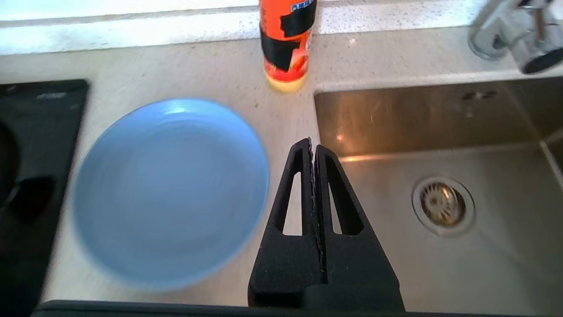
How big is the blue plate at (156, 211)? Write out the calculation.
True span ≈ 19.8 cm
Edges: (112, 274), (229, 110)
Span in pixels = √((229 - 112)² + (274 - 110)²) = 201 px
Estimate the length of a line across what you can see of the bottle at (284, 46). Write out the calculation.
True span ≈ 5.1 cm
Edges: (261, 46), (308, 46)
Span in pixels = 308 - 261 = 47 px
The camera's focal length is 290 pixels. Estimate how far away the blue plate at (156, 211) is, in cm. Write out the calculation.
Depth = focal length · true span / span in pixels = 290 · 19.8 / 201 = 28.6 cm
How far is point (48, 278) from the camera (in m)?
0.27
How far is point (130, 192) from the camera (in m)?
0.30
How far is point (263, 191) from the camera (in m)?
0.30
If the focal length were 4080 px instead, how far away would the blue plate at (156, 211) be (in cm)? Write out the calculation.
Depth = focal length · true span / span in pixels = 4080 · 19.8 / 201 = 401.9 cm
